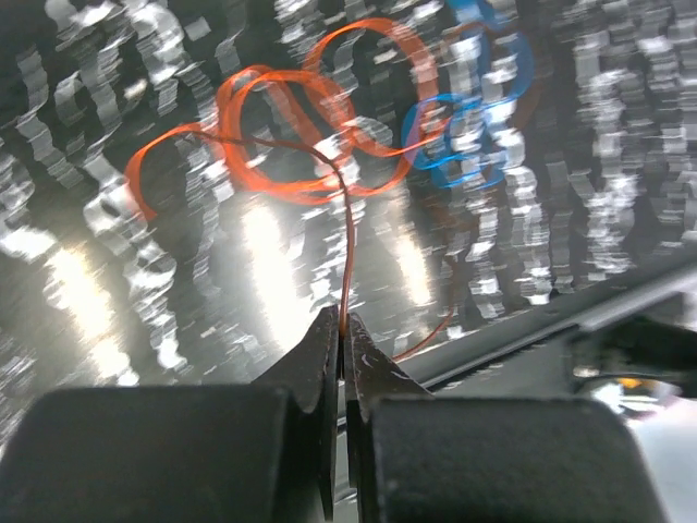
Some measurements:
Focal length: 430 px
Point x=382, y=76 lies at roughly 33.9 centimetres from the camera.
The camera sees point x=438, y=70 at a depth of 35.6 centimetres.
In the comparison between point x=28, y=462 and point x=157, y=254, the closer to the camera is point x=28, y=462.
From the camera, point x=625, y=293 is more distant than point x=307, y=61 by 17.7 centimetres.
In camera coordinates, point x=171, y=269 has a depth of 30.2 centimetres.
